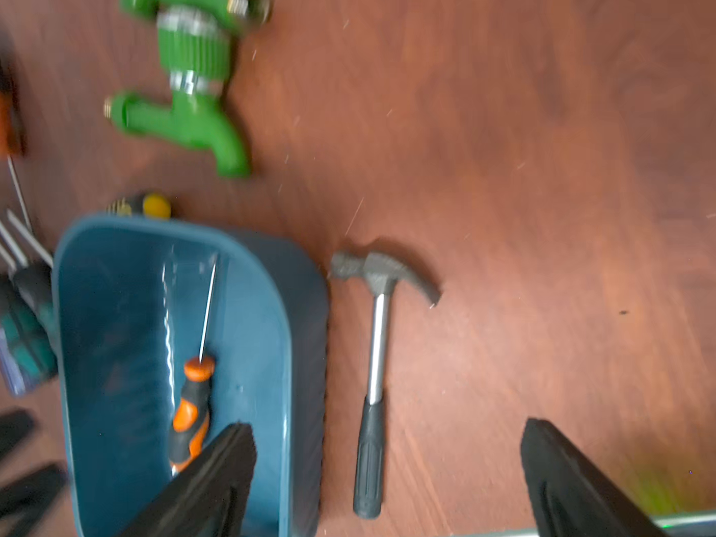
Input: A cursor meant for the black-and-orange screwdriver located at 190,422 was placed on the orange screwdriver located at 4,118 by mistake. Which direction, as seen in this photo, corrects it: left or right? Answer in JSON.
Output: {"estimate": "right"}
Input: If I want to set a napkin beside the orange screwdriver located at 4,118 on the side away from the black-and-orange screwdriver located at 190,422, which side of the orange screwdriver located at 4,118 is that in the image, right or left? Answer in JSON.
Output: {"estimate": "left"}
